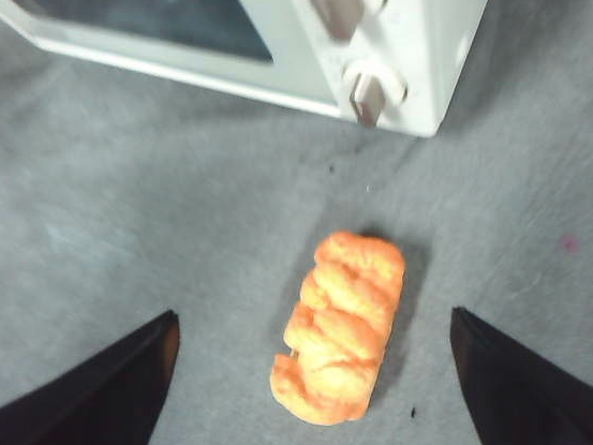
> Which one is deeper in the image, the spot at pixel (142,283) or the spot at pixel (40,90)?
The spot at pixel (40,90).
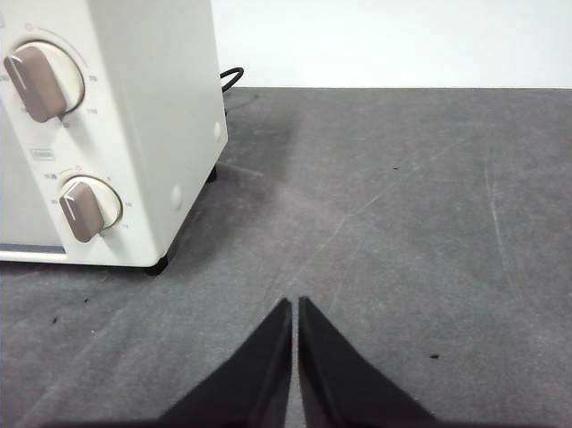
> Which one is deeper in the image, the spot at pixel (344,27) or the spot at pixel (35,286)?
The spot at pixel (344,27).
